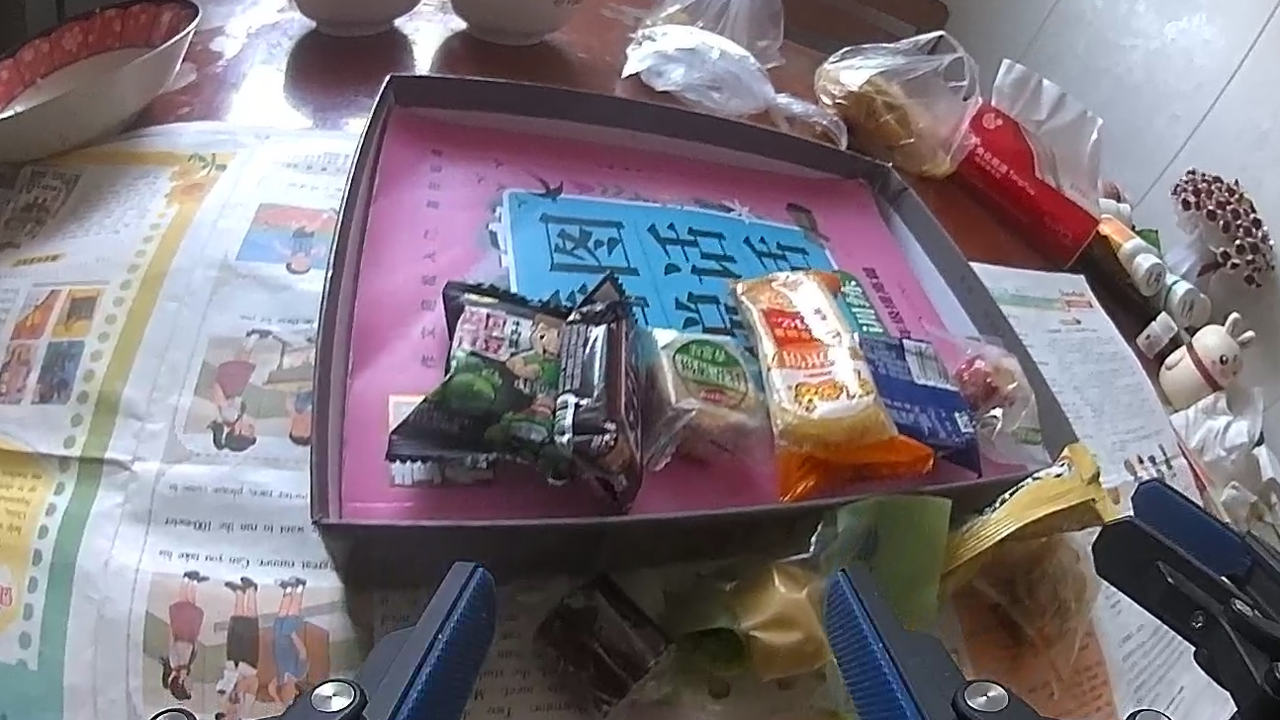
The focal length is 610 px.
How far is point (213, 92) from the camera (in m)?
0.251
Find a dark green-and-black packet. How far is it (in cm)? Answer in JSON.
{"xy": [502, 392], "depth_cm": 16.2}
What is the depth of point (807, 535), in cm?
17.5
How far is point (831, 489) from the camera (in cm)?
18.2
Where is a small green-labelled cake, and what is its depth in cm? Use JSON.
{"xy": [704, 382], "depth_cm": 18.7}
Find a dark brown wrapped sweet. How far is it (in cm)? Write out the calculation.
Position in the image: (600, 639)
Endpoints: (566, 596), (643, 682)
Span in pixels = sqrt((643 - 566)^2 + (682 - 596)^2) = 115 px
True span ≈ 2.8 cm
Distance from the camera = focal length * true span / span in pixels = 610 * 2.8 / 115 = 14.9 cm
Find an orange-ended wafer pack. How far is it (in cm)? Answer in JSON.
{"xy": [818, 372], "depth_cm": 19.1}
